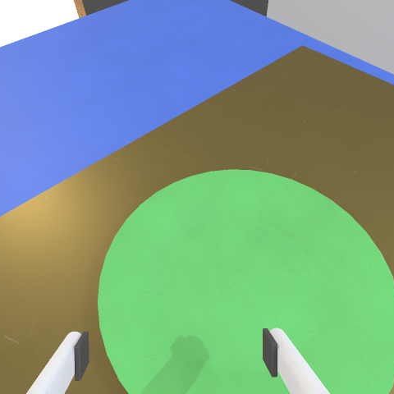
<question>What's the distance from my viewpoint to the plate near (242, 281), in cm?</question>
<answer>around 21.0 cm</answer>
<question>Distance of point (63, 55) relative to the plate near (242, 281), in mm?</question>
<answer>around 373 mm</answer>
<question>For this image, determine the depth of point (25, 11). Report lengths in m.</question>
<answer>around 0.960 m</answer>
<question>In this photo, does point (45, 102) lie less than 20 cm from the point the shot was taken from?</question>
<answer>no</answer>
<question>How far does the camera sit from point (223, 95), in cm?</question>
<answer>around 33.7 cm</answer>
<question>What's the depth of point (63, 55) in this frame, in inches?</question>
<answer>around 16.1 in</answer>
